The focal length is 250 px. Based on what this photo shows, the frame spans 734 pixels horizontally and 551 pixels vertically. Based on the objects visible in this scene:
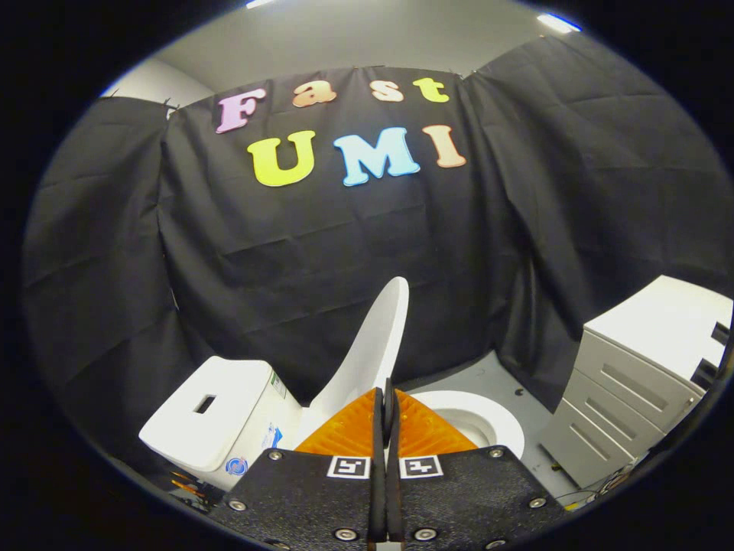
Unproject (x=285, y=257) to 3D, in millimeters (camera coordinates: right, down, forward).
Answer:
(-343, -88, 1014)

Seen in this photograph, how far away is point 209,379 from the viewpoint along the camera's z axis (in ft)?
1.37

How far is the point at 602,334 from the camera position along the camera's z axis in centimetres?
31.2

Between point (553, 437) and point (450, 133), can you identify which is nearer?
point (553, 437)

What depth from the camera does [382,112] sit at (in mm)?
998

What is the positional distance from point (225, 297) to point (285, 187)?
59.0cm

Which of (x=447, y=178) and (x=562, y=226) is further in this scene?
(x=447, y=178)

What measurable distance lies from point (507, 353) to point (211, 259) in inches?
61.46

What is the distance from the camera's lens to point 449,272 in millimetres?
1168

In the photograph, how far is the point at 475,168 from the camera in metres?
1.10

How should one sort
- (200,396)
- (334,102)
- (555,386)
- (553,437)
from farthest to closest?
1. (334,102)
2. (555,386)
3. (553,437)
4. (200,396)

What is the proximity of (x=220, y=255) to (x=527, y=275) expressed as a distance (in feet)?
4.77

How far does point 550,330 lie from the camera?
3.188ft

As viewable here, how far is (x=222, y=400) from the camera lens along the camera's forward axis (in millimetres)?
351

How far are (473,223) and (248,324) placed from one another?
1.19 metres

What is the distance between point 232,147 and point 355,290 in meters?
0.97

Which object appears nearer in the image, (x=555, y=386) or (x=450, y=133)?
(x=555, y=386)

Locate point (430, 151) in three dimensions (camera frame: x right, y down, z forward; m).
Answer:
(0.295, -0.705, 1.063)

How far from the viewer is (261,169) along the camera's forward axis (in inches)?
37.33

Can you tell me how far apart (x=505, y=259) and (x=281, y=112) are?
1437 mm

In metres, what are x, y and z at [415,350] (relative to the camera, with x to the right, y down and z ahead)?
(0.235, 0.426, 1.167)

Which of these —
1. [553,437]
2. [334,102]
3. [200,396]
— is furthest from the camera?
[334,102]

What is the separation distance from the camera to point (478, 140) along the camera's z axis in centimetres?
104.1
